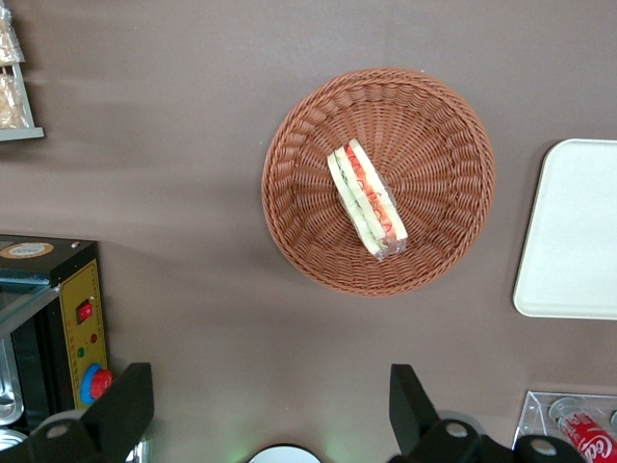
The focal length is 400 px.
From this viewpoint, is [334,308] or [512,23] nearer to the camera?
[512,23]

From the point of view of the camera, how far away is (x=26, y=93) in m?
0.530

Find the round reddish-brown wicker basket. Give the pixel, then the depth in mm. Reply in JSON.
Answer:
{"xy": [446, 142], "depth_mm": 533}

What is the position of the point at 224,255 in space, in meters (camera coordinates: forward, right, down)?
(0.598, -0.126, 0.036)

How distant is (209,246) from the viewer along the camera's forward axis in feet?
1.949

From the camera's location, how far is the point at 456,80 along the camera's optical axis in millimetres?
527

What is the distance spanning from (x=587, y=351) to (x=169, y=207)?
0.691 m

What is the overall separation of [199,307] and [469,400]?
1.560 ft

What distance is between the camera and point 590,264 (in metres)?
0.600

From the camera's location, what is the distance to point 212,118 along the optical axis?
0.541 m

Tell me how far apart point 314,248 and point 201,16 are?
33.1cm

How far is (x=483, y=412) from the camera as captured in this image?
2.236 feet

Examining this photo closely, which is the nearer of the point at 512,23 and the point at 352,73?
the point at 352,73

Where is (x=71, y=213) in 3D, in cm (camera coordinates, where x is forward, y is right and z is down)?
(57.9, -34.4, -2.6)

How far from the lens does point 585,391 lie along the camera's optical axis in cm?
66.9

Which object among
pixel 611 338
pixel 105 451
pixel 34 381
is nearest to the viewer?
pixel 105 451

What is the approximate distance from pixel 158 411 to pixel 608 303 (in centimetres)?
74.8

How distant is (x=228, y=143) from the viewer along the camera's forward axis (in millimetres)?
550
